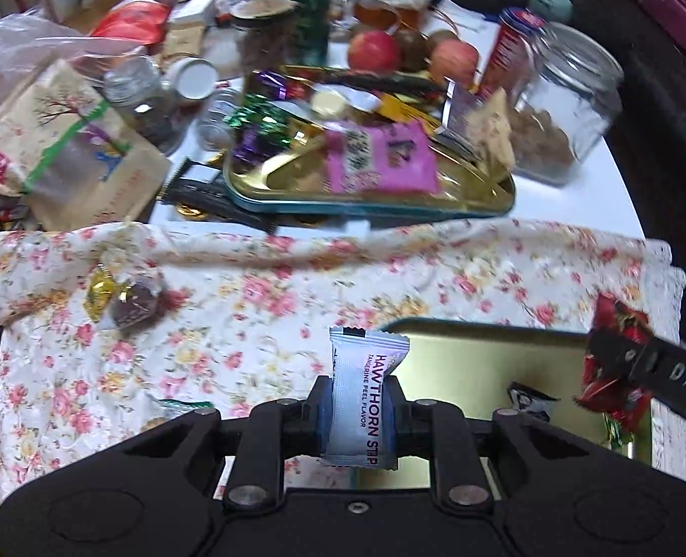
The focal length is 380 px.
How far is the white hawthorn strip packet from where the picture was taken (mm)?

approximately 127 millimeters

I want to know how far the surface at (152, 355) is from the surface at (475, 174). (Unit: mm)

approximately 365 millimeters

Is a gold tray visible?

yes

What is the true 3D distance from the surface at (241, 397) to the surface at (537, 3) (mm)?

approximately 603 millimeters

